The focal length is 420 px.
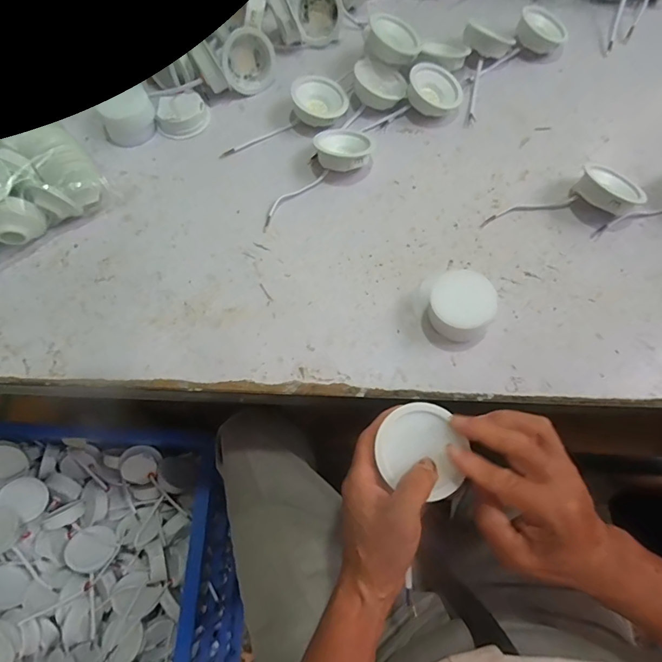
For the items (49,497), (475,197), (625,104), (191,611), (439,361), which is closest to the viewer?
(439,361)

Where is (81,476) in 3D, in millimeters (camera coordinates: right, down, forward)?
(-460, 268, 784)

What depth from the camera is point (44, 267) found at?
0.47 meters

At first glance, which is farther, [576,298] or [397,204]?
[397,204]

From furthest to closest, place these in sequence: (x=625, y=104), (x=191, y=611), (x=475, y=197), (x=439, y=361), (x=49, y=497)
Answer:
(x=49, y=497), (x=191, y=611), (x=625, y=104), (x=475, y=197), (x=439, y=361)

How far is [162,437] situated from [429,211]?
1.936 ft

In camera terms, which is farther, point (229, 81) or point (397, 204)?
point (229, 81)

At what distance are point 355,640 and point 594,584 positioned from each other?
0.553 ft

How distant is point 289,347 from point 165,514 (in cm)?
52.0

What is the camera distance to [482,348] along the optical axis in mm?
414

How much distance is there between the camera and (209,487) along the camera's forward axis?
69.6cm

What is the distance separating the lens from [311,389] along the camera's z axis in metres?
0.41

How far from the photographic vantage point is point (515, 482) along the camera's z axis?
290 mm

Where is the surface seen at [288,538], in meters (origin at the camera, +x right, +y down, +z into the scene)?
(-0.046, 0.224, 0.459)

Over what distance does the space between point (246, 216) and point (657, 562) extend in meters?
0.48

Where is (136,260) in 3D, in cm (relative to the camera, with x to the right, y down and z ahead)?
(-21.7, -7.8, 47.4)

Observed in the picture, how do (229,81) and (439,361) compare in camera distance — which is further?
(229,81)

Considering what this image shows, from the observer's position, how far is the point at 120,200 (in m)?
0.50

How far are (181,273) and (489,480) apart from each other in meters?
0.36

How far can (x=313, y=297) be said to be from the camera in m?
0.45

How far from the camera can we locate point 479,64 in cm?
56.3

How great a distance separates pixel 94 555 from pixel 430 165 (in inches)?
31.08

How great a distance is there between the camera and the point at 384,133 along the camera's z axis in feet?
1.75
